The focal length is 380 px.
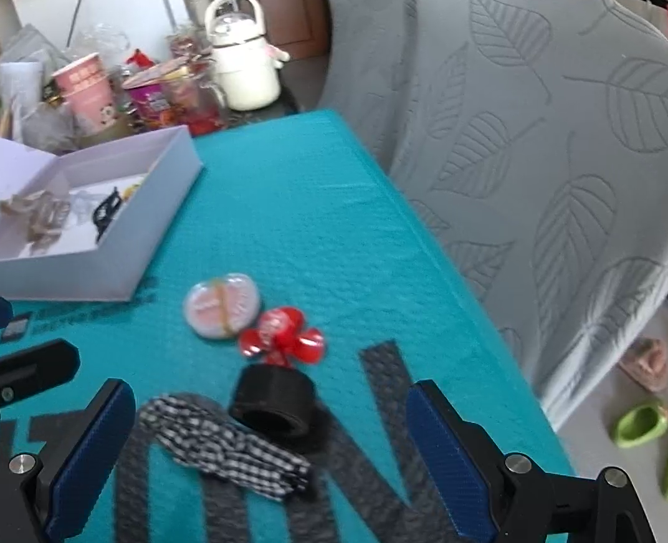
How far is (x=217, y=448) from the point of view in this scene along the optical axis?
176 millimetres

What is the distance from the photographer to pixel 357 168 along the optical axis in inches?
14.77

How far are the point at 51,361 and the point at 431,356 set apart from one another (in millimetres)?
198

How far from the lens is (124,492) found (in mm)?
172

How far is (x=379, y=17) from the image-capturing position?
677 millimetres

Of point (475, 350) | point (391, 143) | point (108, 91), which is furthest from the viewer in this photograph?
point (391, 143)

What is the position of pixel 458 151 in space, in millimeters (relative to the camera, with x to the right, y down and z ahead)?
(151, -140, 423)

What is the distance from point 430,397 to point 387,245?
0.20 metres

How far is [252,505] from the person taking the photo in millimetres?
170

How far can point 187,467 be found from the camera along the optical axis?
0.19m

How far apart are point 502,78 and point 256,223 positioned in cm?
31.0

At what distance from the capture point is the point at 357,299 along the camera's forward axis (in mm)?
264

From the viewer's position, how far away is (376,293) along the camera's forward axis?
0.863 feet

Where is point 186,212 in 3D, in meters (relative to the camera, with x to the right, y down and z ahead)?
(-0.151, -0.062, 0.370)

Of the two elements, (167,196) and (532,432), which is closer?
(532,432)

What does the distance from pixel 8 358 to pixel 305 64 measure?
154.79 inches

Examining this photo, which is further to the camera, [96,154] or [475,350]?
[96,154]

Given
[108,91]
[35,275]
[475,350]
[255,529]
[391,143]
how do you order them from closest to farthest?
1. [255,529]
2. [475,350]
3. [35,275]
4. [108,91]
5. [391,143]

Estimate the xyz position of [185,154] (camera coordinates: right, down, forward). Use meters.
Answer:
(-0.164, -0.133, 0.394)

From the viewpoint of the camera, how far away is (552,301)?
318mm

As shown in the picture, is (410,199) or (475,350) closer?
(475,350)

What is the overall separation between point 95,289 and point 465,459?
31.1cm

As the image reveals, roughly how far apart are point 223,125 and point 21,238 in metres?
0.32
